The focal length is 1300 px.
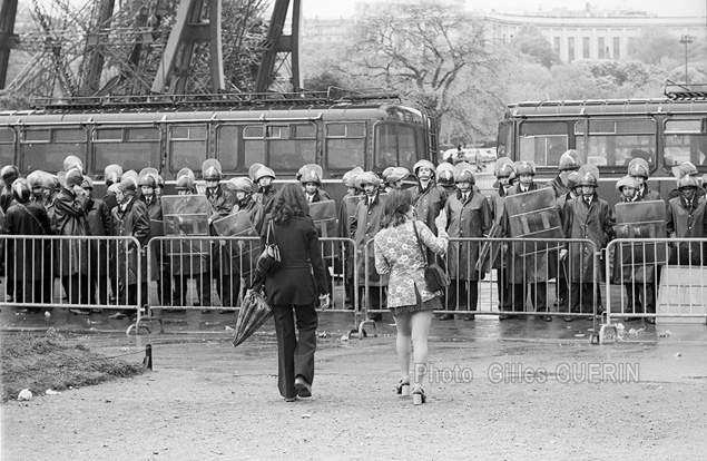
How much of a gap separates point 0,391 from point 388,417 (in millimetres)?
3321

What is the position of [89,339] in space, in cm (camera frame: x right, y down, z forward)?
(-312, 128, 1538)

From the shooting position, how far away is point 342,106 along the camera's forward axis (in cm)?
2584

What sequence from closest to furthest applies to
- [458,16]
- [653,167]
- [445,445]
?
[445,445], [653,167], [458,16]

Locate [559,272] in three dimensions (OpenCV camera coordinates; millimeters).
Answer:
(2637, 535, 16656)

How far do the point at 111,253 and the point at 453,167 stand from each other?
481 cm

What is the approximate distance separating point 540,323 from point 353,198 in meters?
3.30

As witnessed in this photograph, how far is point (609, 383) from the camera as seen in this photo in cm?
1153

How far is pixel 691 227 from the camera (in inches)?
649

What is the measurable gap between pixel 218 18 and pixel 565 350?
28804mm

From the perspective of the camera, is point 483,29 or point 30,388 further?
point 483,29

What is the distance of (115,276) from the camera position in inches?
693

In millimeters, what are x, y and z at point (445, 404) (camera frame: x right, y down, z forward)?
(745, 1405, 10492)

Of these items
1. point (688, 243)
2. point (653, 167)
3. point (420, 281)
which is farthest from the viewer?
point (653, 167)

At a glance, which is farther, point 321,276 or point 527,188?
point 527,188

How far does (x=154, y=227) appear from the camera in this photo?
18.1 meters

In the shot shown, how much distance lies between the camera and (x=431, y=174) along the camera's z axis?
17281 mm

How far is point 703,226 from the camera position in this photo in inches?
651

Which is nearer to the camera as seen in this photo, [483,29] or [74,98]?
[74,98]

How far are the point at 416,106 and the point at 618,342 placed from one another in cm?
1427

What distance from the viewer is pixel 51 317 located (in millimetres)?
17812

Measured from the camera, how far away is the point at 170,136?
88.4ft

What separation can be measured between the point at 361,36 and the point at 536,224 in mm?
49708
